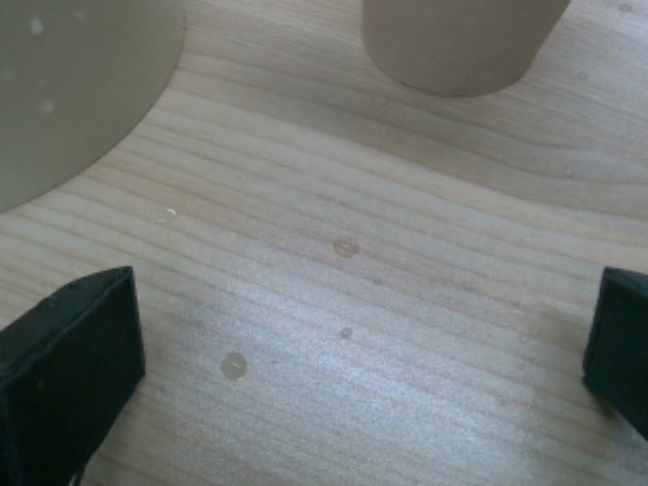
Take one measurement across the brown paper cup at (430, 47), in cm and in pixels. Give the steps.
Real size ≈ 4.7 cm
Edges: (366, 47), (539, 47)
Size in the image = 539 - 366 = 173 px
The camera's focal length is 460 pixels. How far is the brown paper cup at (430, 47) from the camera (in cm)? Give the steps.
Depth = focal length * real size / size in the image = 460 * 4.7 / 173 = 12.5 cm
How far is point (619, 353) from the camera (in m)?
0.076
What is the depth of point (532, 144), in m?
0.124
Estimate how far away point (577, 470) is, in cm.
8.9
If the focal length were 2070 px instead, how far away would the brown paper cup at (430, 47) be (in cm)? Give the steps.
Depth = focal length * real size / size in the image = 2070 * 4.7 / 173 = 56.2 cm
